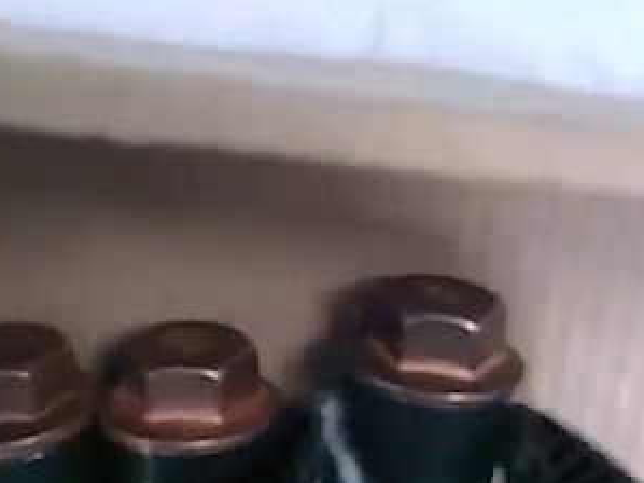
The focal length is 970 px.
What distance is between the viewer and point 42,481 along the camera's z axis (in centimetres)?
12.7

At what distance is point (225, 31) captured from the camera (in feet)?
0.402

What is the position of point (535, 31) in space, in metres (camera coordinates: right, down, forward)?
(0.026, -0.026, 0.119)

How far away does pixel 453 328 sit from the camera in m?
0.114

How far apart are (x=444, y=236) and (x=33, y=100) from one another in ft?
0.232

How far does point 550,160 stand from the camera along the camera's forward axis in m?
0.069

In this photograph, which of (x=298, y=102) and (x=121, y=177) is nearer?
(x=298, y=102)

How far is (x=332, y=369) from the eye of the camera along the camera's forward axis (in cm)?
13.6

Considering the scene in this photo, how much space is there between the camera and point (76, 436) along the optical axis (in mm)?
128

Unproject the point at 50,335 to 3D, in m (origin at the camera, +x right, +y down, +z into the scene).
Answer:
(-0.036, 0.012, 0.132)

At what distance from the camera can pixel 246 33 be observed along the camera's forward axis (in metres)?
0.122

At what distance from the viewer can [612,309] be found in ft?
0.427

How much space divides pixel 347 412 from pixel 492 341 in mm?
20

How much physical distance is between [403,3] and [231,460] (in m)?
0.059

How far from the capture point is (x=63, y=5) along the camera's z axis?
0.407 feet

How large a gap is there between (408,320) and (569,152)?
0.048 metres

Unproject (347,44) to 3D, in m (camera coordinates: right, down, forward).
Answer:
(0.003, -0.024, 0.121)

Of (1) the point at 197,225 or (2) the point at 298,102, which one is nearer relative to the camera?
(2) the point at 298,102

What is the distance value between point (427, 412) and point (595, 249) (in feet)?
0.113
